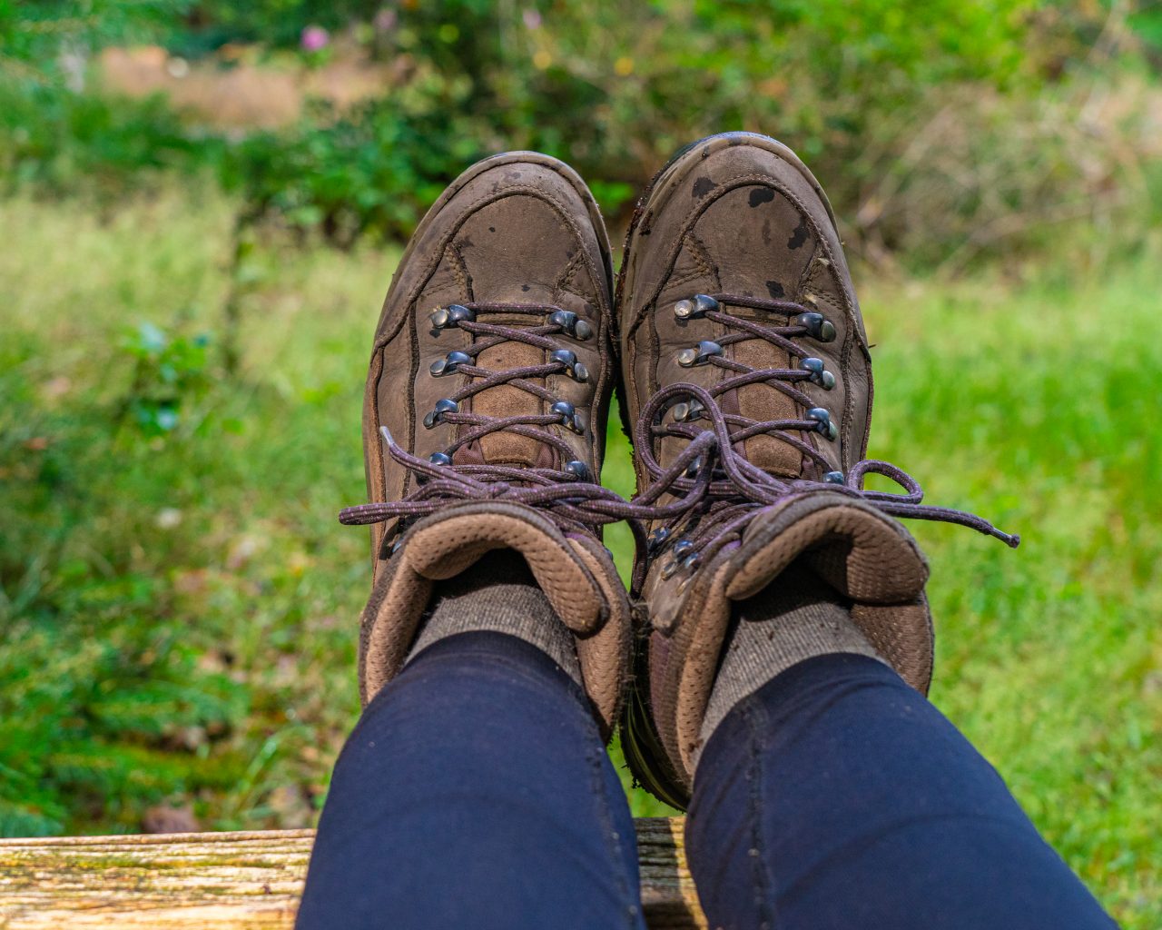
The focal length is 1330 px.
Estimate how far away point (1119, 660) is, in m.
0.68
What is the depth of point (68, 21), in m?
0.62
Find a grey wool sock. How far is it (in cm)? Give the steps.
Location: (781, 638)
Edge pixels: (700, 743), (834, 592)
Size in the image = √((834 − 700)² + (743 − 592)²) = 202 px
Actual size ≈ 6.8 cm
Distance from the camera = focal length × actual size ÷ size in the image = 1330 × 6.8 ÷ 202 = 44.8 cm
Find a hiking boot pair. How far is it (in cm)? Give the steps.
Location: (690, 402)
Edge pixels: (448, 189), (922, 690)
Size in the image = √((922 − 448)² + (690 − 189)²) = 690 px
Actual size ≈ 29.1 cm
Distance from the camera = focal length × actual size ÷ size in the image = 1330 × 29.1 ÷ 690 = 56.1 cm
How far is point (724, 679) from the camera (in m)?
0.44
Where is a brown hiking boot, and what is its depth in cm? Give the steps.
Location: (752, 435)
Edge pixels: (687, 797), (743, 133)
Size in the image = √((743 − 687)² + (797 − 133)²) = 666 px
Actual size ≈ 27.8 cm
Distance from the camera = focal length × actual size ÷ size in the image = 1330 × 27.8 ÷ 666 = 55.5 cm
